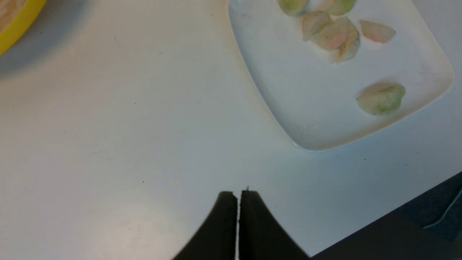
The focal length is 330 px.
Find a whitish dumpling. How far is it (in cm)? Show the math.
Position in the image: (377, 31)
Edge pixels: (361, 28), (393, 36)
Size in pixels = sqrt((393 - 361)**2 + (36 - 28)**2) = 33 px
Actual size ~ 4.2 cm
Depth = focal length * actual size / size in pixels = 330 * 4.2 / 33 = 42.0 cm
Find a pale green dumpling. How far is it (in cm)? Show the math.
Position in the image: (379, 103)
Edge pixels: (359, 107), (404, 94)
Size in pixels = sqrt((404 - 359)**2 + (107 - 94)**2) = 47 px
Actual size ~ 5.5 cm
Depth = focal length * actual size / size in pixels = 330 * 5.5 / 47 = 38.6 cm
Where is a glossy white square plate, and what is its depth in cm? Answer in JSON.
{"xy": [310, 87], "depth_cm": 40.9}
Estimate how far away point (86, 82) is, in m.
0.394
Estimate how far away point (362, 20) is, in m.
0.433
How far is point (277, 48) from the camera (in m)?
0.417
